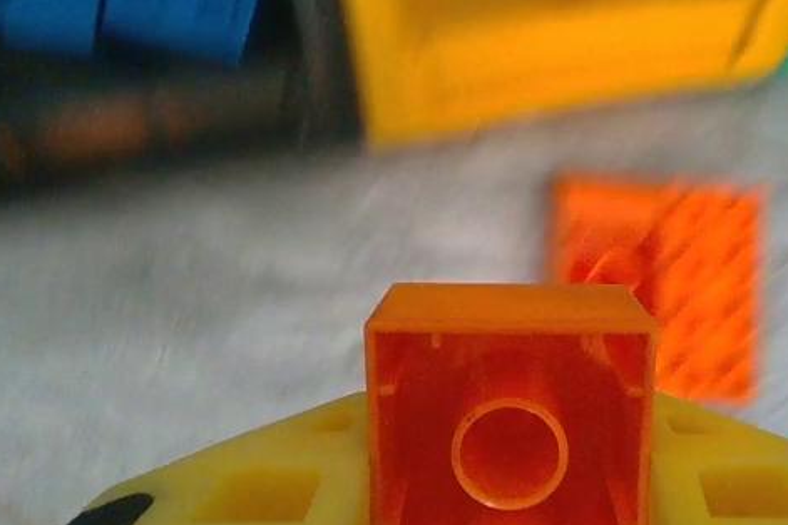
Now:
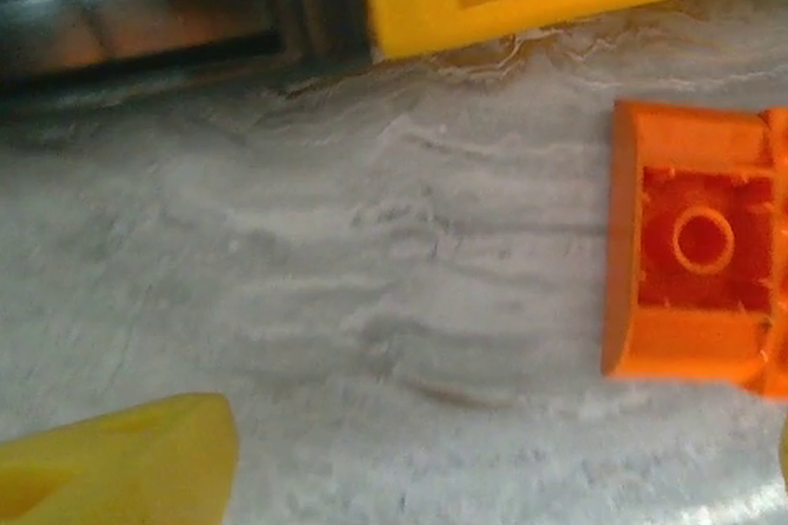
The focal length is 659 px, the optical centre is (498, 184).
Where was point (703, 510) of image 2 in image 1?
hidden
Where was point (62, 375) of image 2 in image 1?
[110, 377]
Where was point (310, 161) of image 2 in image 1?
[312, 212]
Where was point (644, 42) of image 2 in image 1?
[574, 125]
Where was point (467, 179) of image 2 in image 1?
[435, 229]
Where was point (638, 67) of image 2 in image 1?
[569, 145]
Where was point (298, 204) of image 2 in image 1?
[302, 246]
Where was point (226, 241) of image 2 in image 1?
[244, 273]
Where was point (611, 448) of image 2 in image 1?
hidden
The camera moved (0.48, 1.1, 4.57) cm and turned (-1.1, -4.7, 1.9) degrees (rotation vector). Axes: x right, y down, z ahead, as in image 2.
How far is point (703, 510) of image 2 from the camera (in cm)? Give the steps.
In image 1: hidden, so can't triangulate
Depth ≈ 15.3 cm
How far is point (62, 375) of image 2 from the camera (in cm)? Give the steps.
In image 1: (110, 377)
Lens distortion: small
Corrected for the turn = (110, 377) rotated by (1.1, 4.7, -1.9) degrees = (187, 367)
Parallax in x = 187 - 62 = 125 px
Pixels from centre = 187 - 498 = -311 px
Depth = (focal length * move right - pixels from centre * move ahead) / parallax = (659 * 0.48 - (-311) * 4.57) / 125 = (316.32 - (-1421.27)) / 125 = 1737.59 / 125 = 13.9 cm
